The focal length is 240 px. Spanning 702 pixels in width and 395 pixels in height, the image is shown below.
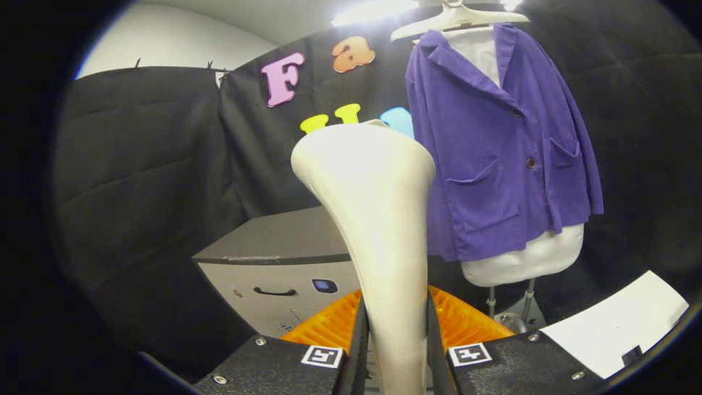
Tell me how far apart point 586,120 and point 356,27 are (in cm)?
120.5

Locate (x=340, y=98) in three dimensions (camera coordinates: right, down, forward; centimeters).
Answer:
(-6.4, -53.0, 102.7)

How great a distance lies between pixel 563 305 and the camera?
694mm

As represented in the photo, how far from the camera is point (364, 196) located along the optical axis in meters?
0.12

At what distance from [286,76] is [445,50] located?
36.76 inches

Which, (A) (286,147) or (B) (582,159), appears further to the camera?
(A) (286,147)

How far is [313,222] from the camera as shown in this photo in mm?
533

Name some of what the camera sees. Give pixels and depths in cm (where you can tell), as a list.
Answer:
- grey drawer cabinet (272,265): 38.1 cm
- purple jacket (503,150): 39.4 cm
- white mannequin torso (528,258): 38.4 cm
- cream garment steamer (376,222): 12.1 cm
- white sheet (615,333)
- cream hanger (458,18)

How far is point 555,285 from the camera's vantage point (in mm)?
799

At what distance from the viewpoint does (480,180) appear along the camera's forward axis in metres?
0.42

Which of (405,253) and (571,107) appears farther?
(571,107)

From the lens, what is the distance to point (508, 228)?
0.40m

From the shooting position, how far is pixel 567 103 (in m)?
0.29

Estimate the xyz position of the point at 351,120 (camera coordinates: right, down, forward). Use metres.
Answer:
(-0.009, -0.402, 1.040)

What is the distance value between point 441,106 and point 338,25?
101.3 centimetres

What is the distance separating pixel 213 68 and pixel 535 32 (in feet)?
6.00

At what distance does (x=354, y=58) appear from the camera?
0.96 meters

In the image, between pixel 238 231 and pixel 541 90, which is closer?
pixel 541 90
